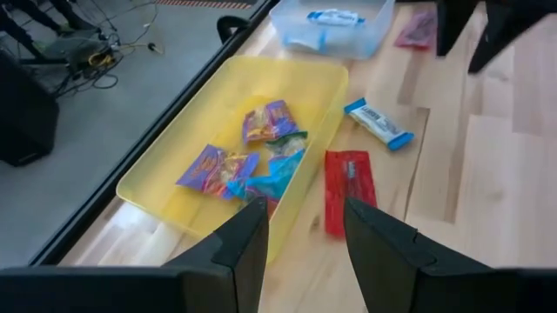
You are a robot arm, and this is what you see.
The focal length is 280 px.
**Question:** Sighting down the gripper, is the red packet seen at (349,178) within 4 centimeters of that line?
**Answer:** No

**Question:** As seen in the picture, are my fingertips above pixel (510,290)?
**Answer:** Yes

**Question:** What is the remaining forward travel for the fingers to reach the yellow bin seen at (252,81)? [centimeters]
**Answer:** 35.2 centimeters

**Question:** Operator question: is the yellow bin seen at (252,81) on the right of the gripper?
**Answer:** No

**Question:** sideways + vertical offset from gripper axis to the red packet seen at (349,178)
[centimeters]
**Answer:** Right: 6.6 centimeters, then down: 7.3 centimeters

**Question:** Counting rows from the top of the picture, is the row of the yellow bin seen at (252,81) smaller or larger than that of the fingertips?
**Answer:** Smaller

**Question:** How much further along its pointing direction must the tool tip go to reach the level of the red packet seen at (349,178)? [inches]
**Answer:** 7.6 inches

